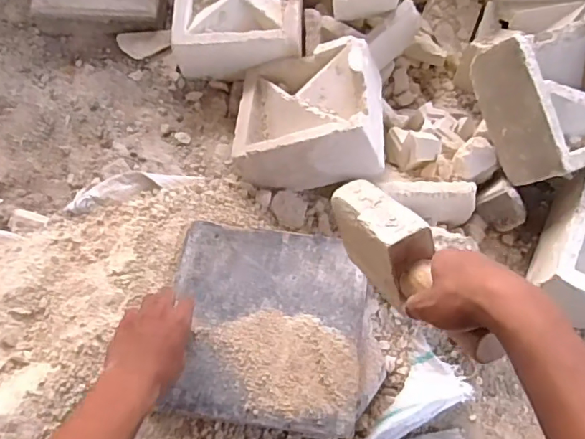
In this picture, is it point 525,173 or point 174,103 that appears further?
point 174,103

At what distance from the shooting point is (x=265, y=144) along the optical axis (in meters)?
0.757

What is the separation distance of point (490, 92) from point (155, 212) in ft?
1.665

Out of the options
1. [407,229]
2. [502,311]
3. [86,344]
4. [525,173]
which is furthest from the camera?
[525,173]

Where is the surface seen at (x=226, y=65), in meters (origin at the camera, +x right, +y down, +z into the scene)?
(-0.106, -0.248, 0.867)

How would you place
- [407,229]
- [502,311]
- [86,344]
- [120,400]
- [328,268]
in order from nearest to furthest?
[502,311] → [120,400] → [407,229] → [86,344] → [328,268]

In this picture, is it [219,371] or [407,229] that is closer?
[407,229]

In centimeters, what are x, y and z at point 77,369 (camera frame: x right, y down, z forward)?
(-24.9, 17.4, 61.8)

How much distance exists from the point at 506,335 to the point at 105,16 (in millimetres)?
844

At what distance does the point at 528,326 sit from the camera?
0.353 metres

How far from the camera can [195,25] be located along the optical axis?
2.784ft

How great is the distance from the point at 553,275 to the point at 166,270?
0.501 meters

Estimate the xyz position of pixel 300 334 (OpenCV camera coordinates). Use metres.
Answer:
(0.010, 0.141, 0.651)

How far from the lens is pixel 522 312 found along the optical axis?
1.187ft

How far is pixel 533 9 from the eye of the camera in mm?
953

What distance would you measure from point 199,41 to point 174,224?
0.302 meters

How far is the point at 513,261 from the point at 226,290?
1.445 feet

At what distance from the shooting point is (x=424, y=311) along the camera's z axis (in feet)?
1.428

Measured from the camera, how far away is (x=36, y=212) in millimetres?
776

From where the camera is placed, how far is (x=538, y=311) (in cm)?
35.8

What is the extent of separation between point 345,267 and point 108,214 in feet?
1.123

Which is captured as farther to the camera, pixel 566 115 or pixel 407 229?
pixel 566 115

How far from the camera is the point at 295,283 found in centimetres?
68.6
